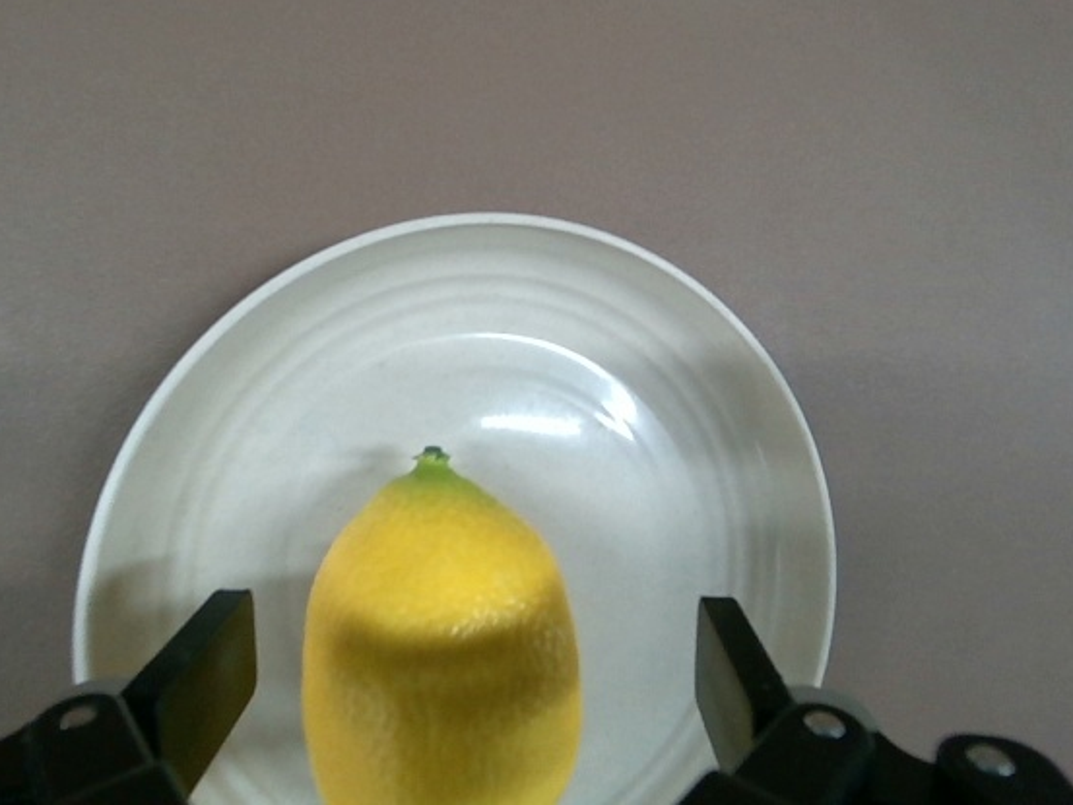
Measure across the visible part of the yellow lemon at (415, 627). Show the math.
True size: about 5.8 cm
Endpoints: (305, 627), (575, 627)
Size in the image = 575 - 305 = 270 px
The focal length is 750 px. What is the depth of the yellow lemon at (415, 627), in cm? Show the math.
Depth = focal length * true size / size in the image = 750 * 5.8 / 270 = 16.1 cm
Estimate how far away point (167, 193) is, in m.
0.192
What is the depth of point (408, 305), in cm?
19.5
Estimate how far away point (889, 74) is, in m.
0.260
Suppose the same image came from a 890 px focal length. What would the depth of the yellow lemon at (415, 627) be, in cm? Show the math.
Depth = focal length * true size / size in the image = 890 * 5.8 / 270 = 19.1 cm
